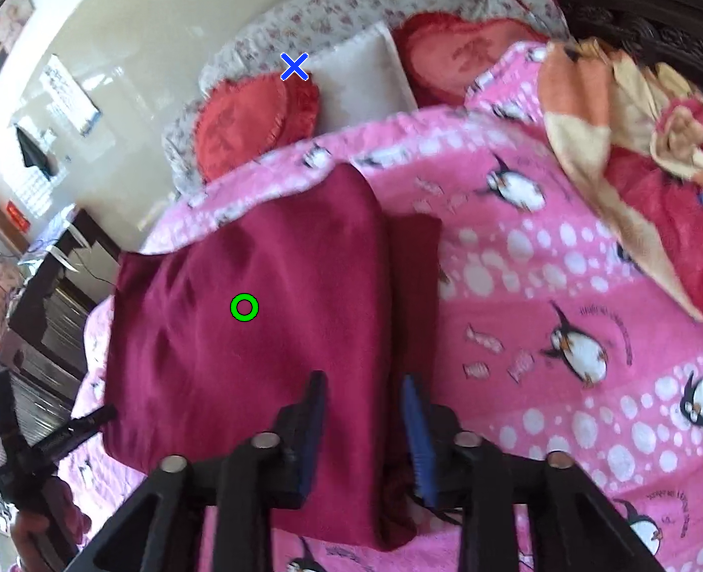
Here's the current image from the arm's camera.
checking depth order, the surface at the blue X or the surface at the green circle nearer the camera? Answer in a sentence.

When the surface at the blue X and the surface at the green circle are compared by distance to the camera, the closer is the surface at the green circle.

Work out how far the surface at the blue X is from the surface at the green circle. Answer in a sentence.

Measured in 3D, the distance from the surface at the blue X to the surface at the green circle is 0.715 meters.

